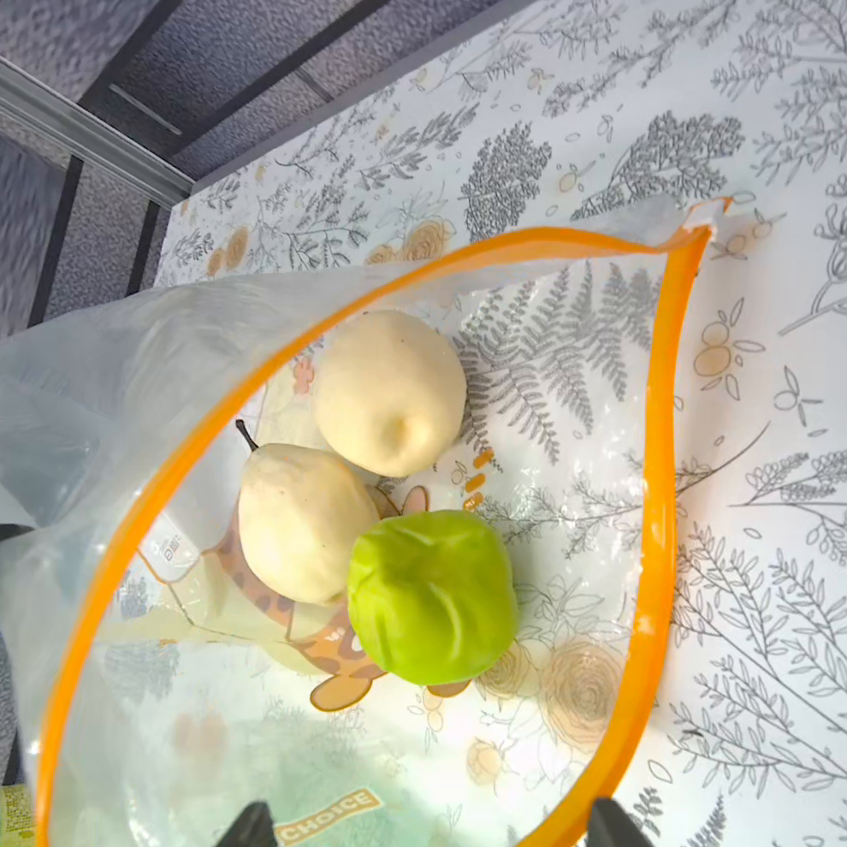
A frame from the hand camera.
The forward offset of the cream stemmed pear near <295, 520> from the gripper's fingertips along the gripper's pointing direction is 6.9 inches.
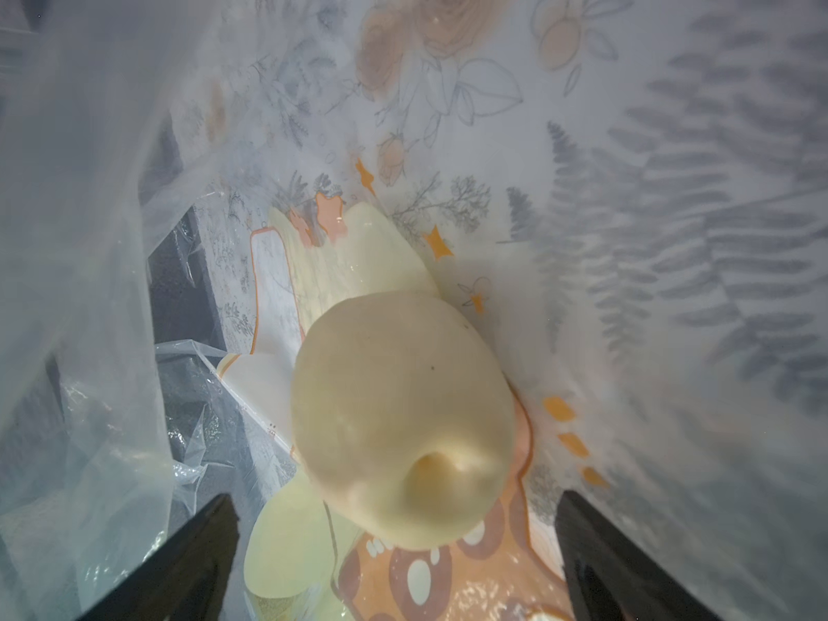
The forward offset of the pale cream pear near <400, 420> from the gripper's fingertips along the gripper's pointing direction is 0.6 inches.
